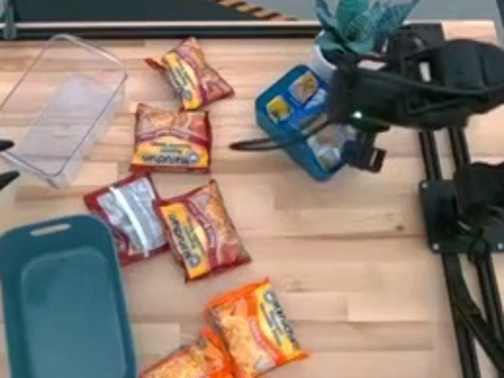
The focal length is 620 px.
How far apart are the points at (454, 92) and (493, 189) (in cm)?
32.3
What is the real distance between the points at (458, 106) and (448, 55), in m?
0.054
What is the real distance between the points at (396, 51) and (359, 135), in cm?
11.7
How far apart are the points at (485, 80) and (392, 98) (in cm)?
9.4
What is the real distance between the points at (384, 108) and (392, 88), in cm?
2.4
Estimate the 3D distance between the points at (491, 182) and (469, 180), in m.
0.031
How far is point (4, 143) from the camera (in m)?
0.833
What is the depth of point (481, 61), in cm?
63.6
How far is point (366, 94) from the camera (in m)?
0.671
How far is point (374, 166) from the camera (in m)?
0.800
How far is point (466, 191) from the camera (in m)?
0.911
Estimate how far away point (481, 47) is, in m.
0.644
